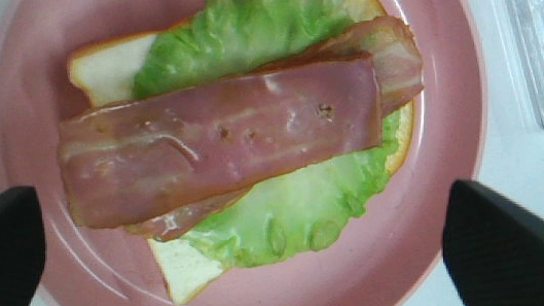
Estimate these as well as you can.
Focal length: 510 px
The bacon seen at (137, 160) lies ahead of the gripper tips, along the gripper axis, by 6.0 centimeters.
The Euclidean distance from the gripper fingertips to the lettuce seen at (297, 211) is 9.5 centimeters.
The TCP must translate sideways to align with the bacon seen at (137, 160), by 3.7 centimeters to the left.
